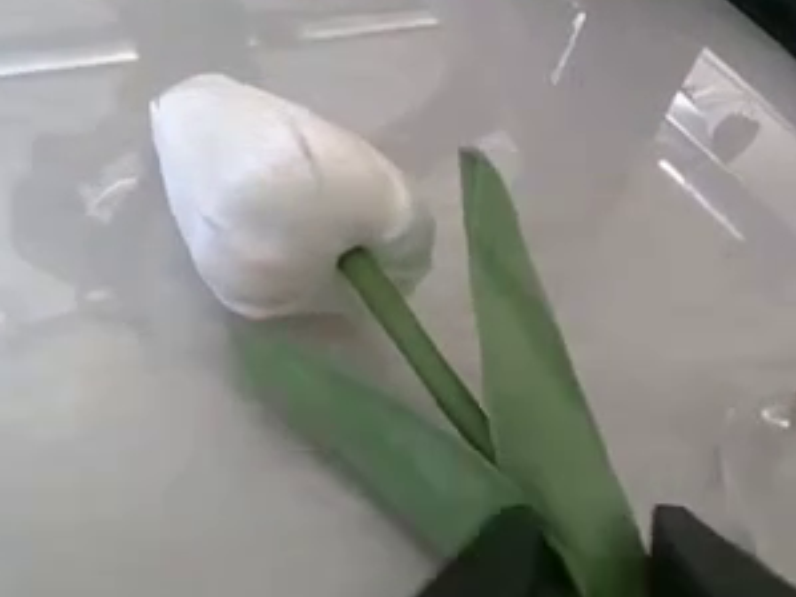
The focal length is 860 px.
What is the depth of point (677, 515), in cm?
10.3
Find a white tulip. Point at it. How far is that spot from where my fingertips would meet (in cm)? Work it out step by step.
Where the fingertips would meet: at (594, 549), depth ≈ 10.9 cm
White tulip: at (280, 185), depth ≈ 11.1 cm
Ahead = object depth - fingertip depth = 11.1 - 10.9 = 0.2 cm
Right of the fingertips ≈ -4.1 cm
Down from the fingertips ≈ -4.7 cm
Distance = √(ahead² + right² + down²) = √(0.2² + (-4.1)² + (-4.7)²) = 6.2 cm
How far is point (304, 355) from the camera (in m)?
0.122
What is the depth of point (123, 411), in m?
0.113
